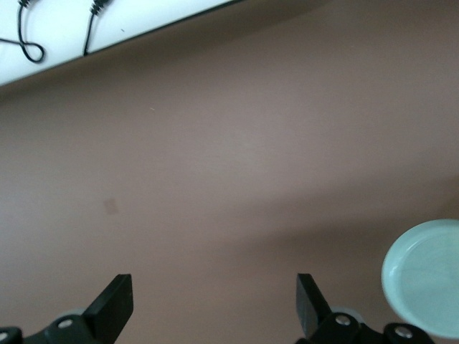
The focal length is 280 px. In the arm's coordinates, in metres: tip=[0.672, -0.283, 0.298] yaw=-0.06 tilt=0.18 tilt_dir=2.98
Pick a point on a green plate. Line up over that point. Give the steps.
Green plate: at (426, 279)
Going straight down, the gripper lands at: (259, 199)
Error right in the picture ≈ 0.249 m
Error up in the picture ≈ -0.117 m
Picture right, in the arm's axes = (cos(yaw), sin(yaw)) = (cos(-0.06), sin(-0.06)) = (0.998, -0.060)
Picture up, in the arm's axes = (-sin(yaw), cos(yaw)) = (0.060, 0.998)
Move = error right × picture right + error up × picture up = 0.249 × (0.998, -0.060) + (-0.117) × (0.060, 0.998) = (0.241, -0.132) m
Goal = tip + move = (0.672, -0.283) + (0.241, -0.132) = (0.913, -0.415) m
Length of the move = √(0.241² + (-0.132)²) = 0.275 m
Lined up before moving (within 0.02 m)? 0.275 ≥ 0.02, so no
